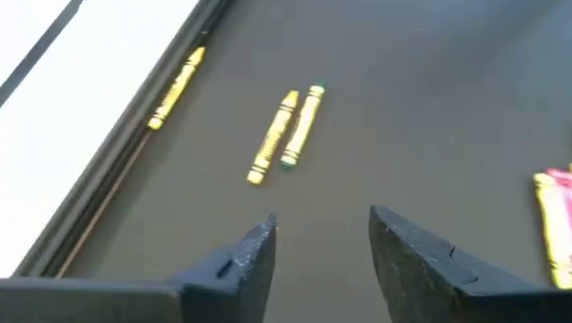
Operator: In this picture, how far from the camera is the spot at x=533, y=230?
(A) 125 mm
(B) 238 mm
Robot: B
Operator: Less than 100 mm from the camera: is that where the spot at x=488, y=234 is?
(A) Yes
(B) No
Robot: B
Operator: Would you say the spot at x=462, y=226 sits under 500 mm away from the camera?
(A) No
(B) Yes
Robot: B
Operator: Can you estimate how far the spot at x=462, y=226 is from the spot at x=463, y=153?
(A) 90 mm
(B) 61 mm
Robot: B
